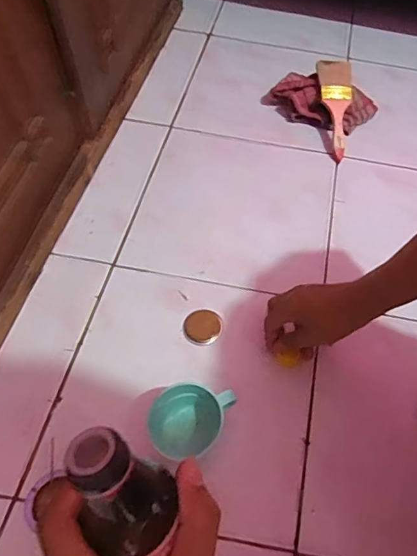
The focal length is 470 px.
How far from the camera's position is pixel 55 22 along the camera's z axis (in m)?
0.622

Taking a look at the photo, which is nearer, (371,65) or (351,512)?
(351,512)

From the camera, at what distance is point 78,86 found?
0.693 meters

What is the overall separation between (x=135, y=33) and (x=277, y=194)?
1.324ft

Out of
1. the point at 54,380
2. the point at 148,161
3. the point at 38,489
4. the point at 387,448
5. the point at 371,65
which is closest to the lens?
the point at 38,489

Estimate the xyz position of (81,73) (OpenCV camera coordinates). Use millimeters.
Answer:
(-182, -304, 701)

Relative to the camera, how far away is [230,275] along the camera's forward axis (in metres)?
0.672

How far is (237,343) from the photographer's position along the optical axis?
0.617 m

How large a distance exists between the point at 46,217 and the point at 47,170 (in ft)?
0.216

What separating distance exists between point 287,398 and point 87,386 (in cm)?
24.5

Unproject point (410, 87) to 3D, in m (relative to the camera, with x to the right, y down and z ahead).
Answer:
(0.415, -0.393, 0.886)

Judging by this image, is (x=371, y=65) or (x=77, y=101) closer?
(x=77, y=101)

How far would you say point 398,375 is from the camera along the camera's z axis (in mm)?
583

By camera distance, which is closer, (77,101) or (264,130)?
(77,101)

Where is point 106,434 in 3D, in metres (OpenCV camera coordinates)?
(-0.045, 0.070, 0.228)

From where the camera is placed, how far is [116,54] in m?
0.784

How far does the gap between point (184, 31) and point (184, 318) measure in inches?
27.29

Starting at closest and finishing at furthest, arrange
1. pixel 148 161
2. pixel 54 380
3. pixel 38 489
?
pixel 38 489 → pixel 54 380 → pixel 148 161

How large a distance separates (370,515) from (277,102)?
68.0cm

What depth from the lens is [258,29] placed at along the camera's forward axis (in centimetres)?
98.7

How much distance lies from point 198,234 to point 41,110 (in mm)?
266

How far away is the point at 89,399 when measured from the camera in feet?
1.963

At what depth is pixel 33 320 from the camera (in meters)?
0.645
